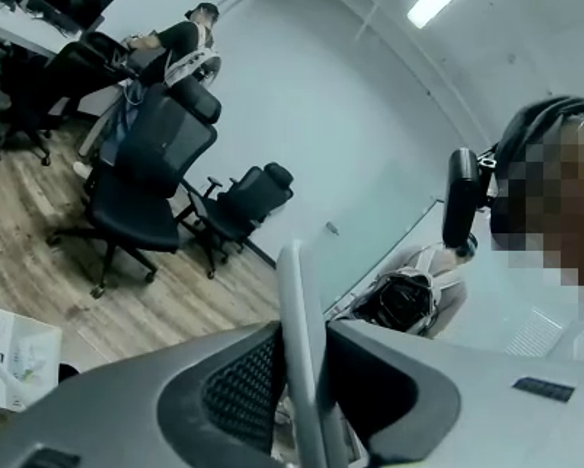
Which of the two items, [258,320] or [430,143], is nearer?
[258,320]

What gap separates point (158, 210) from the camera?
3.999 feet

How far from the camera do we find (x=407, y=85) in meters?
2.45

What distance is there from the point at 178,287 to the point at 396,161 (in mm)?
2940

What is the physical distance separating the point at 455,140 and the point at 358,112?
1618mm

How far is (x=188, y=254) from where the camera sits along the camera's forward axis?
190.5cm

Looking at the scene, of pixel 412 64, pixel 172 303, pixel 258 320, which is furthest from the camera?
pixel 412 64

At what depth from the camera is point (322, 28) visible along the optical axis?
2.20 m

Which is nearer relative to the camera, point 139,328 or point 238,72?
point 139,328

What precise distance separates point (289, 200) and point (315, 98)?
4.534 ft

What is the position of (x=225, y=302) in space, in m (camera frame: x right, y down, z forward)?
(-0.567, 0.583, 1.819)

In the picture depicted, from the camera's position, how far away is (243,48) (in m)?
2.25

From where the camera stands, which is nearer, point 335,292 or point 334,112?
point 334,112

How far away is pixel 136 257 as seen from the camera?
1.25 m

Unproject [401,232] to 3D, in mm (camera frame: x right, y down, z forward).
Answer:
(1576, -1, 2964)

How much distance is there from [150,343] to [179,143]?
1.17 m

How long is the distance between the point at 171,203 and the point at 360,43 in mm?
3183

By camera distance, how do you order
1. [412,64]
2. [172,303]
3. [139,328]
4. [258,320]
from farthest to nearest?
[412,64]
[258,320]
[172,303]
[139,328]

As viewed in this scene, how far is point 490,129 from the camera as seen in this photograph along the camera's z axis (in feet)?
7.32

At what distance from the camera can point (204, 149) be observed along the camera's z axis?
1.38 meters

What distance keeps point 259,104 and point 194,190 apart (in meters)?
1.40

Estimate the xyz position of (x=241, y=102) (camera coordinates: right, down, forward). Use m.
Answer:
(-0.666, -1.638, 2.464)

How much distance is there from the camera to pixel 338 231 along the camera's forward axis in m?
2.96
